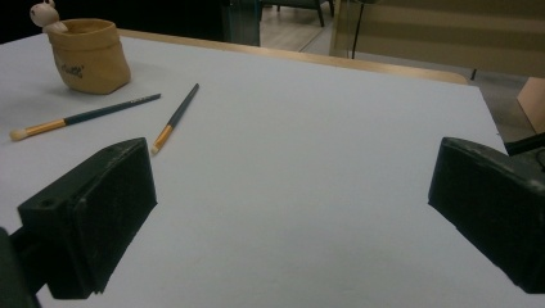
> What distance separates the tan cup at pixel (93, 69) from the camera? Reply in plain English.
Looks like 342 millimeters.
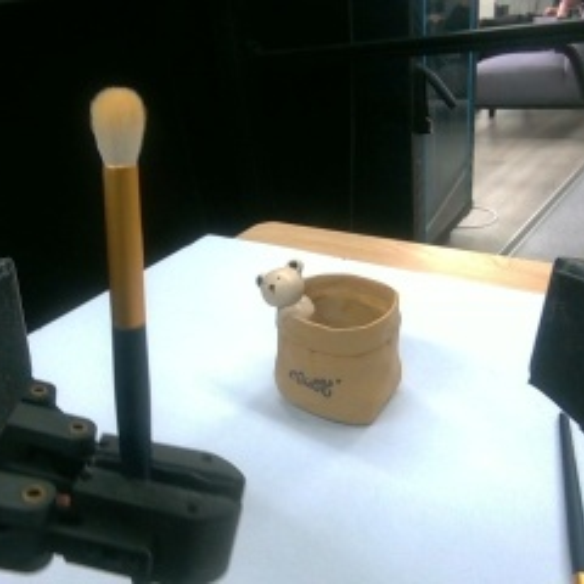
> What distance separates the small tan pot at pixel (339, 361) from the camera? Reply in plain English.
Looks like 318 millimeters.
